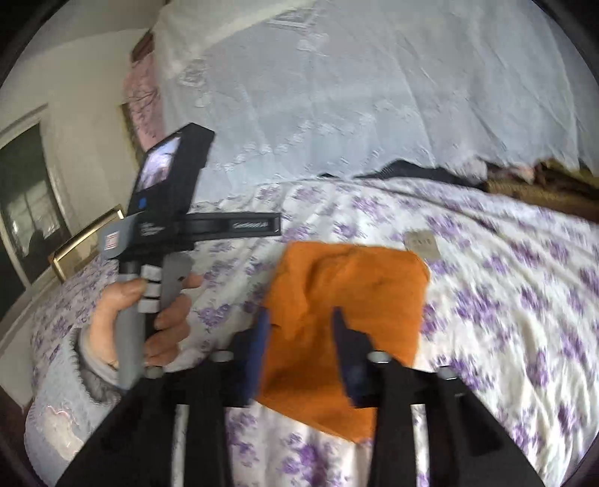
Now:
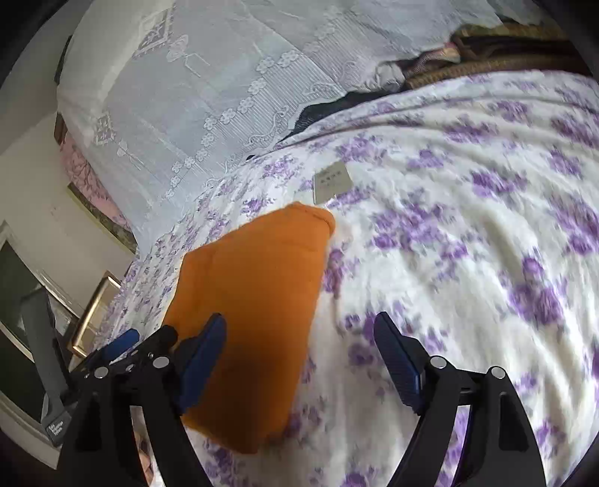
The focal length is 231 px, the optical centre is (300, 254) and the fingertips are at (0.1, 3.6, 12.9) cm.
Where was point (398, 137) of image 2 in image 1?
[479, 235]
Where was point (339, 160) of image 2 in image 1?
[428, 229]
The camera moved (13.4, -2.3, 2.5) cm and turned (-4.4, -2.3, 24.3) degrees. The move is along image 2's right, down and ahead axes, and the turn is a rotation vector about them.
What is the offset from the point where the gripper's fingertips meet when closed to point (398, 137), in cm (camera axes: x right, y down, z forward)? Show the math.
In image 1: (479, 235)
Lens distortion: too large to triangulate
Estimated depth ≈ 24.9 cm
Right of the camera ≈ 12.6 cm
Down from the camera ≈ -15.0 cm
Offset = (right, down, depth) − fingertips = (12.6, -15.0, 24.9) − (0.1, 3.6, 12.9) = (12.5, -18.6, 12.0) cm
Would the fingertips close on that exact spot? no
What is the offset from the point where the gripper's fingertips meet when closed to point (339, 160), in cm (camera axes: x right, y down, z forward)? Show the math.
In image 1: (428, 229)
Lens distortion: too large to triangulate
Estimated depth ≈ 30.9 cm
Right of the camera ≈ 5.5 cm
Down from the camera ≈ -13.6 cm
Offset = (right, down, depth) − fingertips = (5.5, -13.6, 30.9) − (0.1, 3.6, 12.9) = (5.4, -17.2, 18.0) cm
Would the fingertips close on that exact spot? no
